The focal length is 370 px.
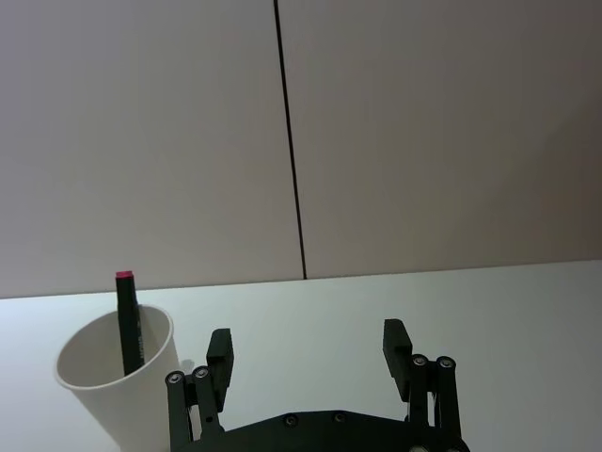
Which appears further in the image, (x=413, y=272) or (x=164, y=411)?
(x=413, y=272)

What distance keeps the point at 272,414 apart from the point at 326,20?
39.2 centimetres

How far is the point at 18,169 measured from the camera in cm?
45.6

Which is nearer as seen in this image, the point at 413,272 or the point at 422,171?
the point at 422,171

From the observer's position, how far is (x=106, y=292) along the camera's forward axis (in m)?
0.548

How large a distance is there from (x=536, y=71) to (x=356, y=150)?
0.200 m

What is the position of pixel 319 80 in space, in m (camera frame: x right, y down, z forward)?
(0.021, -0.156, 0.396)

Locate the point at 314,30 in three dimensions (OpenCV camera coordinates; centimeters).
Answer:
(1.5, -19.8, 37.3)

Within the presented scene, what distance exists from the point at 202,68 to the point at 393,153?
0.232m

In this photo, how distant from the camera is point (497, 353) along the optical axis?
0.396 m

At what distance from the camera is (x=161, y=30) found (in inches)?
14.84

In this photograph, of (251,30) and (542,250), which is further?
(542,250)

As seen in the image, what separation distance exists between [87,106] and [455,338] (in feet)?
1.615

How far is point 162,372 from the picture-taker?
28.1 cm

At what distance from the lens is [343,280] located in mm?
520

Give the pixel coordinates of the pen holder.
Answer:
(120, 374)

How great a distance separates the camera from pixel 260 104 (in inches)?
16.20

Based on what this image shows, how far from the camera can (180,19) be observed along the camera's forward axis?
0.372 meters
